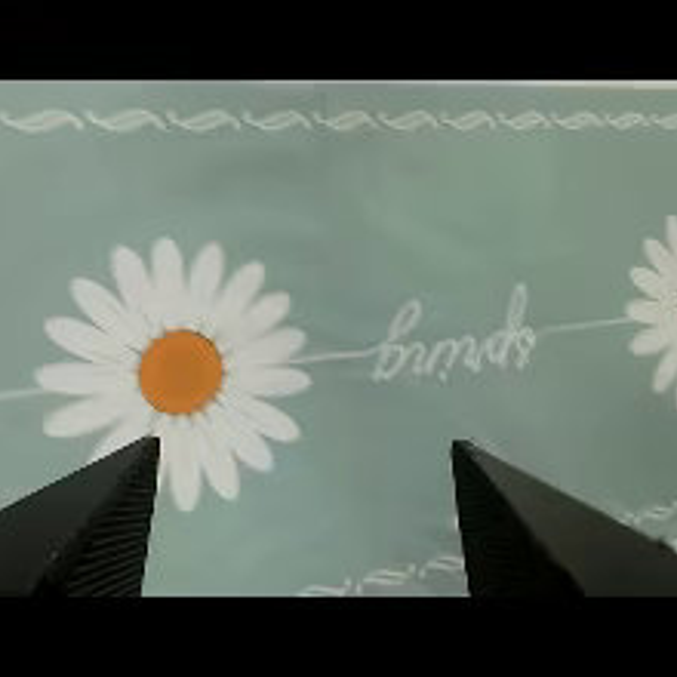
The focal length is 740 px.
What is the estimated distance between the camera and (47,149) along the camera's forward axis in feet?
0.995

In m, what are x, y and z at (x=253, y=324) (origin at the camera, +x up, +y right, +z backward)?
(0.006, -0.038, -0.335)

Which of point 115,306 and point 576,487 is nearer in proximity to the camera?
point 115,306

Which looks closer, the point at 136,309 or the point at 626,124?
the point at 136,309

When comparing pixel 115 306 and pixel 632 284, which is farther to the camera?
pixel 632 284

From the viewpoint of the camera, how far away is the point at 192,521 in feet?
1.050

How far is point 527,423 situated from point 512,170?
0.133 metres

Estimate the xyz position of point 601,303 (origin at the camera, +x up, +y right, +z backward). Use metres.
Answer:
(0.020, 0.145, -0.413)

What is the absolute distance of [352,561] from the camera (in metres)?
0.349

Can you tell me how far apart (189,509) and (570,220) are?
9.92 inches

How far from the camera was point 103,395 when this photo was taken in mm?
307

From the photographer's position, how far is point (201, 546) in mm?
321

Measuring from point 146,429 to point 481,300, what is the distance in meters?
0.180

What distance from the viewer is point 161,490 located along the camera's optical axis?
314 mm

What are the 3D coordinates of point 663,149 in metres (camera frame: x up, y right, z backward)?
(0.109, 0.187, -0.434)

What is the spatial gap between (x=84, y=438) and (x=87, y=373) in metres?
0.027

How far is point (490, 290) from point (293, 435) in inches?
5.09

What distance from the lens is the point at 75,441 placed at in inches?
11.89

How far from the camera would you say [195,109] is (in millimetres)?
329

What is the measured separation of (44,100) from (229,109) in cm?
7.9

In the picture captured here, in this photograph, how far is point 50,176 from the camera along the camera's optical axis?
0.303m
